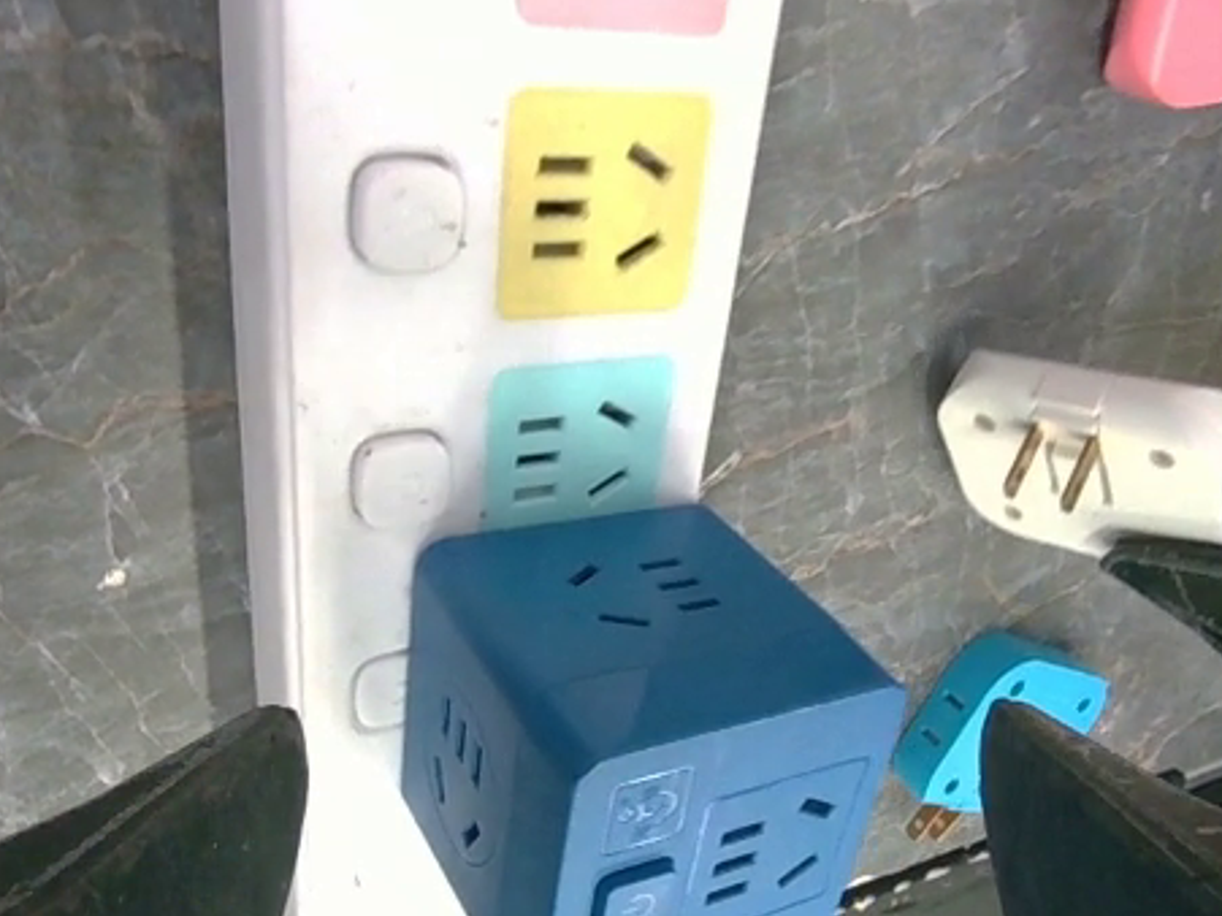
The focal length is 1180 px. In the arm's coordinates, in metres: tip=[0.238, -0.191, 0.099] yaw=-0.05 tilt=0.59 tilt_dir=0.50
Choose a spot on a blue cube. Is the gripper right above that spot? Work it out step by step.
Blue cube: pixel (654, 714)
Spot straight below the gripper: (504, 577)
Error right in the image ≈ 0.007 m
Error up in the image ≈ -0.008 m
Image right, in the arm's axes = (cos(yaw), sin(yaw)) = (cos(-0.05), sin(-0.05)) = (0.999, -0.050)
Image up, in the arm's axes = (-sin(yaw), cos(yaw)) = (0.050, 0.999)
Move = error right × image right + error up × image up = 0.007 × (0.999, -0.050) + (-0.008) × (0.050, 0.999) = (0.007, -0.008) m
New position = tip + move = (0.238, -0.191) + (0.007, -0.008) = (0.245, -0.199) m
Distance to move = √(0.007² + (-0.008)²) = 0.011 m
Lined up (within 0.02 m)? 0.011 < 0.02, so yes
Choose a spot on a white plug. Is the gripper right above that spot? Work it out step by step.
White plug: pixel (1101, 456)
Spot straight below the gripper: (504, 577)
Error right in the image ≈ 0.144 m
Error up in the image ≈ -0.021 m (measured in the arm's xy plane; from this camera angle, the point appears above the landing spot)
Image right, in the arm's axes = (cos(yaw), sin(yaw)) = (cos(-0.05), sin(-0.05)) = (0.999, -0.050)
Image up, in the arm's axes = (-sin(yaw), cos(yaw)) = (0.050, 0.999)
Move = error right × image right + error up × image up = 0.144 × (0.999, -0.050) + (-0.021) × (0.050, 0.999) = (0.143, -0.028) m
New position = tip + move = (0.238, -0.191) + (0.143, -0.028) = (0.381, -0.219) m
Distance to move = √(0.143² + (-0.028)²) = 0.146 m
Lined up (within 0.02 m)? 0.146 ≥ 0.02, so no
